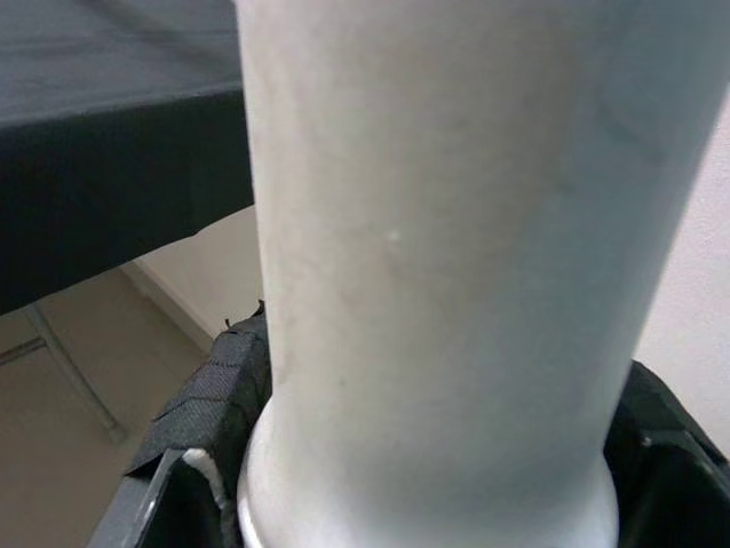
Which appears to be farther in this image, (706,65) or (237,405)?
(237,405)

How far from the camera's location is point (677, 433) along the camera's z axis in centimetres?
6.3

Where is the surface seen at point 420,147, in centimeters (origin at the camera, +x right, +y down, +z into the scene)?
(0.5, -1.1, 4.1)

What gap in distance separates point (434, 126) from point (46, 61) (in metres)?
0.368

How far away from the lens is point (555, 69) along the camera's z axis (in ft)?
0.127

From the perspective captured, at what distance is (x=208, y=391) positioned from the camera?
6.9cm

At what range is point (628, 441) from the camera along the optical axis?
0.065 meters

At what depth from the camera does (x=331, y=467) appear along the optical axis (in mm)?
57

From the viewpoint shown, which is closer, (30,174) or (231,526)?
(231,526)

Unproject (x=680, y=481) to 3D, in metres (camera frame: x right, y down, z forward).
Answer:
(0.042, 0.028, 0.061)

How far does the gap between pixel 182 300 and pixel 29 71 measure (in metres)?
0.585

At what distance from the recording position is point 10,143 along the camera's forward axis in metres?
0.227

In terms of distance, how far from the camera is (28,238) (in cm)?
23.7

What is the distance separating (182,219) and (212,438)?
274 millimetres

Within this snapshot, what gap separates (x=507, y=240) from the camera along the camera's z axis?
0.045 m

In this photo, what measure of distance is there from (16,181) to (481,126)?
26.2 cm

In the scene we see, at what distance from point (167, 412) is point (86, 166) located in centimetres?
23.5

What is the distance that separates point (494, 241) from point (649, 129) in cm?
1.8

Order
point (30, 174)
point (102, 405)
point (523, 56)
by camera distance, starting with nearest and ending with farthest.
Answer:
point (523, 56) < point (30, 174) < point (102, 405)

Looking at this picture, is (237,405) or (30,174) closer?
(237,405)

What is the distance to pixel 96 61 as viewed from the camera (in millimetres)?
328

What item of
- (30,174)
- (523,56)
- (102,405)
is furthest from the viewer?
(102,405)

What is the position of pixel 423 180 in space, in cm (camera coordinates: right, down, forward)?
(0.5, -0.9, 4.2)
